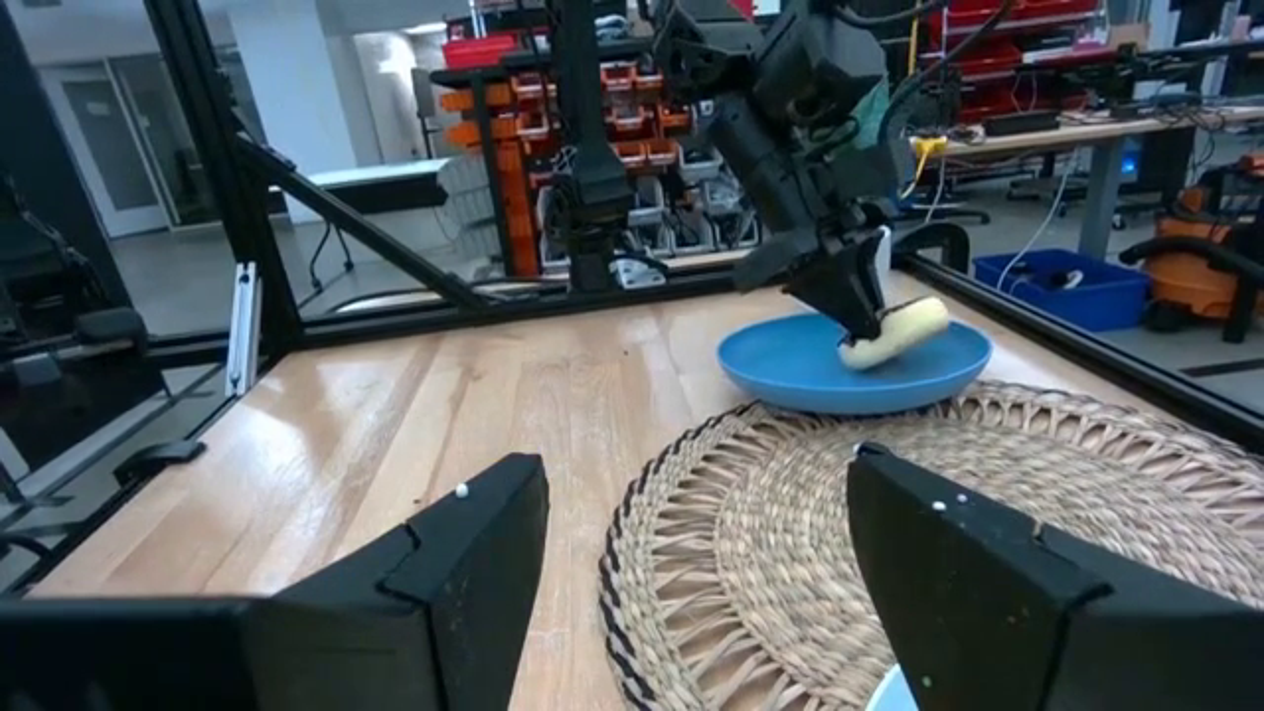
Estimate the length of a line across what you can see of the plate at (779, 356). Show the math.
True size ≈ 18.3 cm
Edge pixels: (719, 356), (977, 373)
Size in the image = sqrt((977 - 719)^2 + (373 - 356)^2) = 259 px
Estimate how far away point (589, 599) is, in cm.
32.0
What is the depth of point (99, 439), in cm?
285.5
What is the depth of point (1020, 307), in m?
0.582
